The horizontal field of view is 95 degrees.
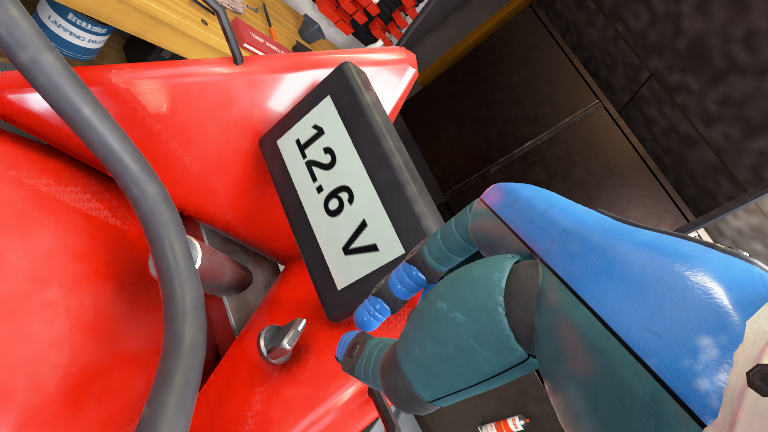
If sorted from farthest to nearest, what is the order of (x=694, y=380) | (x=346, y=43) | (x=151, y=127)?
(x=346, y=43)
(x=151, y=127)
(x=694, y=380)

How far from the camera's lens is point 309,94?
275mm

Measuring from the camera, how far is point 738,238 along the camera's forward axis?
1569 millimetres

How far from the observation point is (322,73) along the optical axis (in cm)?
30.2

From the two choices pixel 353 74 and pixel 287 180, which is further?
pixel 287 180

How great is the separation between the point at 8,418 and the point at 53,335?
4.2cm

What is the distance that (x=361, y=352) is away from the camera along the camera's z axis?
13.2 centimetres

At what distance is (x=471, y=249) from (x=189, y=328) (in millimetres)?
175

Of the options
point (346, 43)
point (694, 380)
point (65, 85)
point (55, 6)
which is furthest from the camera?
point (346, 43)

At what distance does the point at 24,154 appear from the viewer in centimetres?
24.5

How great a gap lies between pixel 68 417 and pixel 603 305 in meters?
0.262

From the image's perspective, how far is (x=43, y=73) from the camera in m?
0.208

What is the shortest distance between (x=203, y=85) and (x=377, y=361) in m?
0.260

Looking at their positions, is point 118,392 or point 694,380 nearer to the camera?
point 694,380

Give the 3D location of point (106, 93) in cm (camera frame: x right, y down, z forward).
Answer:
(-20.4, -9.0, 26.1)

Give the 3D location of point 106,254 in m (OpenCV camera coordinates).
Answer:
(-0.195, 0.027, 0.251)

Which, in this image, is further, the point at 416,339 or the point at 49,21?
the point at 49,21

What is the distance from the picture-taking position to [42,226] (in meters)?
0.222

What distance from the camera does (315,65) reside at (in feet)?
0.984

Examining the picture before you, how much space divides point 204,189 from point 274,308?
12.2 cm

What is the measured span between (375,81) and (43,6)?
159.5cm

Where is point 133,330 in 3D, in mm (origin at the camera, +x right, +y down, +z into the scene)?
(-170, 78, 242)

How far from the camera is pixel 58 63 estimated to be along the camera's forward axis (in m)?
0.213
